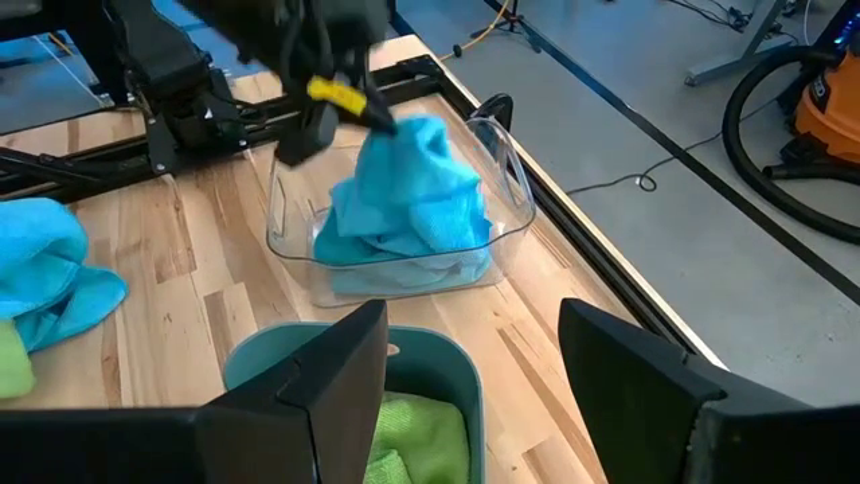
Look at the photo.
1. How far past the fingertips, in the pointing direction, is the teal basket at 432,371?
about 196 millimeters
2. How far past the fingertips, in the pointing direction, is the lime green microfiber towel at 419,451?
about 145 millimeters
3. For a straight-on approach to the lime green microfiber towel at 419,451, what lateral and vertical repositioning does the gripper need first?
left 25 millimeters, then down 196 millimeters
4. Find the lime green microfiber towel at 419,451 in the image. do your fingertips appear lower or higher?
higher
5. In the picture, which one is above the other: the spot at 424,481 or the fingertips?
the fingertips
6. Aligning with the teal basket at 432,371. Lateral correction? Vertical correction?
left 16 millimeters, then down 166 millimeters
